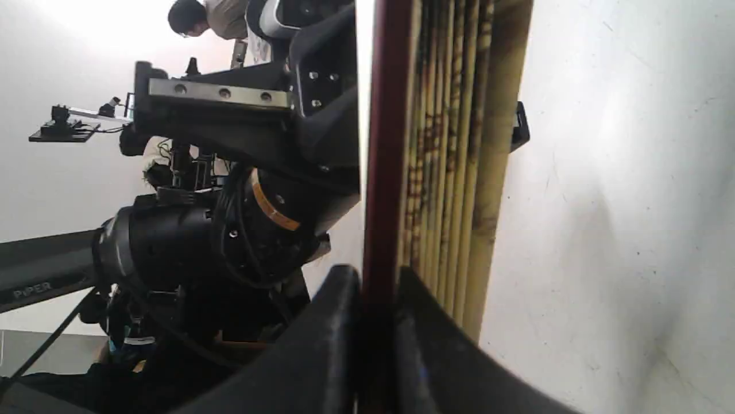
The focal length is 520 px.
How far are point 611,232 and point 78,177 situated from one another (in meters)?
3.664

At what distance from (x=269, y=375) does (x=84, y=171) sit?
3752mm

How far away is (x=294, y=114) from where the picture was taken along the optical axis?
8.23 inches

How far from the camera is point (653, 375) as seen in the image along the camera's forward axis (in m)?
0.226

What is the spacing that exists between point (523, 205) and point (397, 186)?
25.6 centimetres

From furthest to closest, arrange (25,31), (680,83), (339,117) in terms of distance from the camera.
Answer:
(25,31), (680,83), (339,117)

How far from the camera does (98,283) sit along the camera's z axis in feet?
1.158

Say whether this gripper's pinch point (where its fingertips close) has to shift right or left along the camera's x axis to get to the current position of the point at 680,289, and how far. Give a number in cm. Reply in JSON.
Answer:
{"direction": "right", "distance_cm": 12.9}

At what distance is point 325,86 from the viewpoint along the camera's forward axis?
8.14 inches

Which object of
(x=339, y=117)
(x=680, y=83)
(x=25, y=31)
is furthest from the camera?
(x=25, y=31)

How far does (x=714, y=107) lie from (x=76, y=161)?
3721 mm

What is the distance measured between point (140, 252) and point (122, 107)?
1.998 m

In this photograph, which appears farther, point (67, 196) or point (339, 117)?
point (67, 196)

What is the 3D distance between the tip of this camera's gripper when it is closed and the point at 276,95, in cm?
11.7

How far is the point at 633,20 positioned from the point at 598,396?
0.188 m

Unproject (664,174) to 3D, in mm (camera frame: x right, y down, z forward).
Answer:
(132, -2, 238)

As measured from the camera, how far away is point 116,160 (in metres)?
3.402

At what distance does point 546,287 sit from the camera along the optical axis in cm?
29.8

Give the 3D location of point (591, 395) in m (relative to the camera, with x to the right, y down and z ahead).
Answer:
(0.106, 0.105, 0.256)

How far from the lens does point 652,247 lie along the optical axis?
0.237 meters

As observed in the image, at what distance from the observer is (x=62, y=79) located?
3327 millimetres

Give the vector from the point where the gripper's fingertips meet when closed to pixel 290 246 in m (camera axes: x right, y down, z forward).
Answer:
(-0.043, 0.006, 0.156)

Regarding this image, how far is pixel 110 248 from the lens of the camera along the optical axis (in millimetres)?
337

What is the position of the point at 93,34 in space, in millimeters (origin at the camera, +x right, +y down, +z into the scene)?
(-1768, -915, 3349)

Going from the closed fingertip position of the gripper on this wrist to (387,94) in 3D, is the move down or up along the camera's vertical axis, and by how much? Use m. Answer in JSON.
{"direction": "up", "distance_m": 0.044}

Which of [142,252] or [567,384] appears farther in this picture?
[142,252]

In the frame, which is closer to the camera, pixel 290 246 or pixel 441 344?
pixel 441 344
